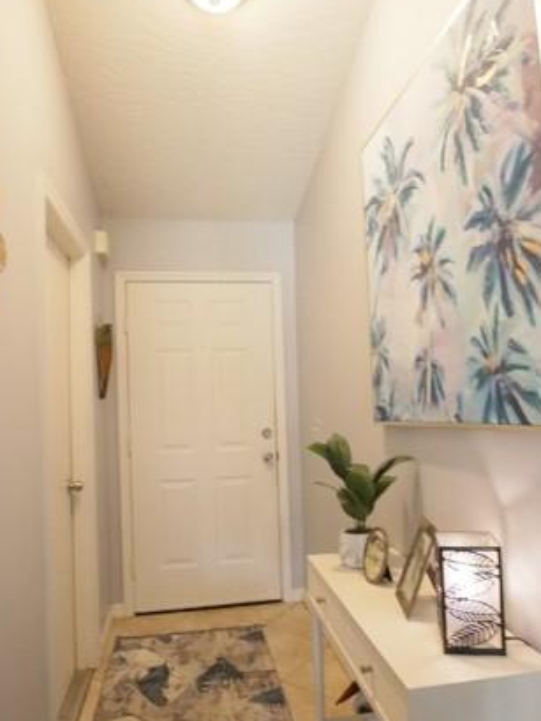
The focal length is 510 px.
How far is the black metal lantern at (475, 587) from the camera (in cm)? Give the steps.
Opposite edges: (467, 534), (473, 655)
Actual size ≈ 25.6 cm
Size in the image = √((473 - 467)² + (655 - 534)²) = 121 px
Depth = focal length × actual size / size in the image = 510 × 25.6 / 121 = 107.9 cm
